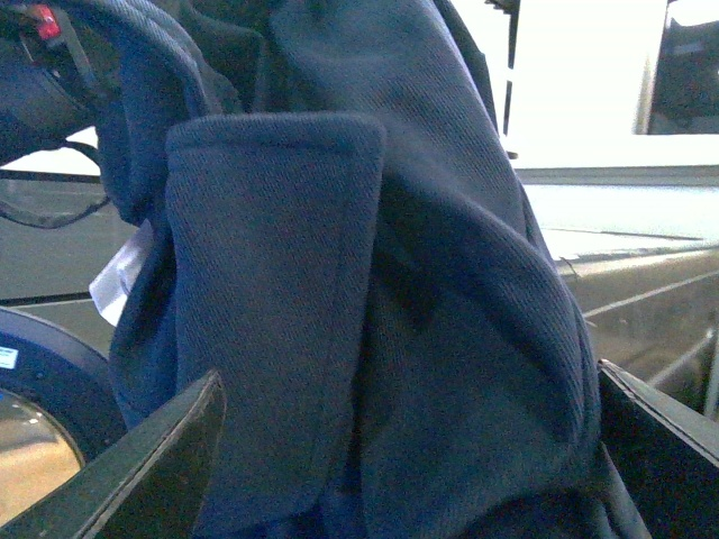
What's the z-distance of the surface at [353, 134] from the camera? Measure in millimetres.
100 mm
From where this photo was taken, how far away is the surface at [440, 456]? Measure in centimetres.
10.3 cm
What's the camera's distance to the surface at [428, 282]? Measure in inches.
4.4 in
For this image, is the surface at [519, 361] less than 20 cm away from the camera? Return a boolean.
true
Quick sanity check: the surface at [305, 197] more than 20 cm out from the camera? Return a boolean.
false
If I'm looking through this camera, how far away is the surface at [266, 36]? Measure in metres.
0.145 m
